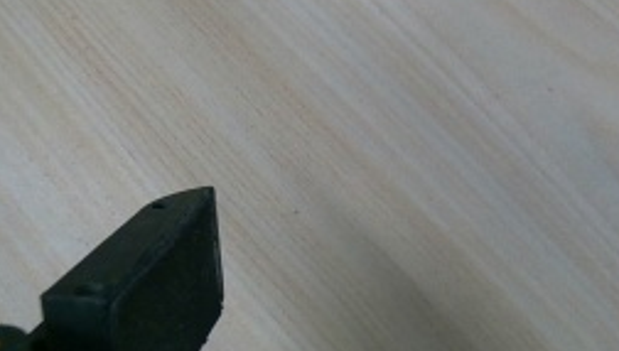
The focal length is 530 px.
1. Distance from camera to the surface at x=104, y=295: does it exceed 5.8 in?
no
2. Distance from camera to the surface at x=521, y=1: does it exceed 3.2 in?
yes
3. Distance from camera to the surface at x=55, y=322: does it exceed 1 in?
yes
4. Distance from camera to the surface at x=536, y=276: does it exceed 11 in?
no
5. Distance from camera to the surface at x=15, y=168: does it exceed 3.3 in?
yes
